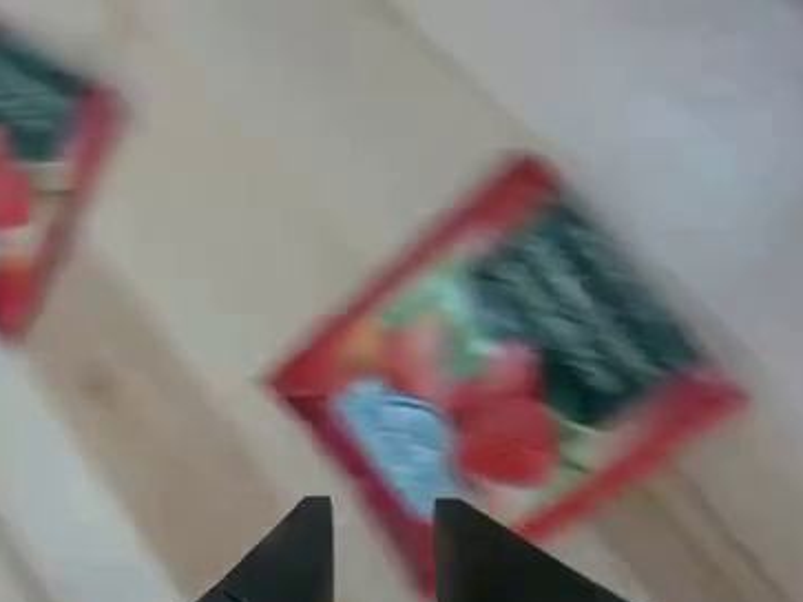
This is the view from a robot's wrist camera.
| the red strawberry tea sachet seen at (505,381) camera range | 15.1 centimeters |
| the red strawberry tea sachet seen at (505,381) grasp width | 7.3 centimeters |
